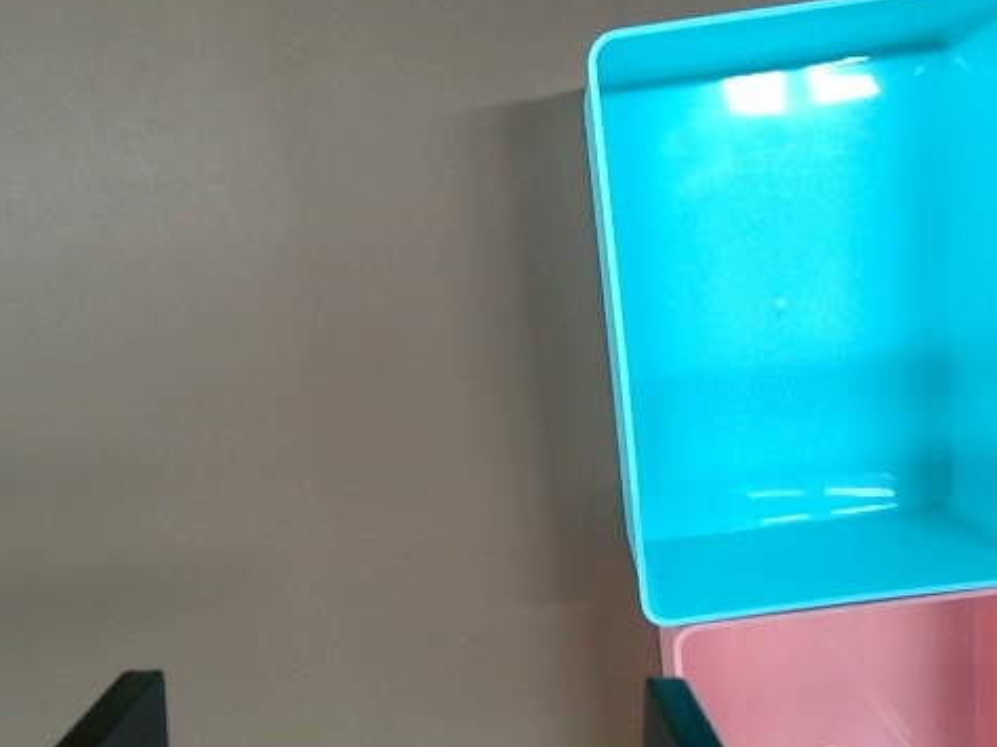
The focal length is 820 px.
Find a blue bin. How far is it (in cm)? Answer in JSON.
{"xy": [836, 179], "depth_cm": 50.5}
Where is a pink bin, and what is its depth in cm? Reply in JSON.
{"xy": [926, 710], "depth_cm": 57.3}
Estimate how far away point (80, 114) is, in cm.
49.9
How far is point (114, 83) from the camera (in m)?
0.49
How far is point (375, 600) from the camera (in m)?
0.56
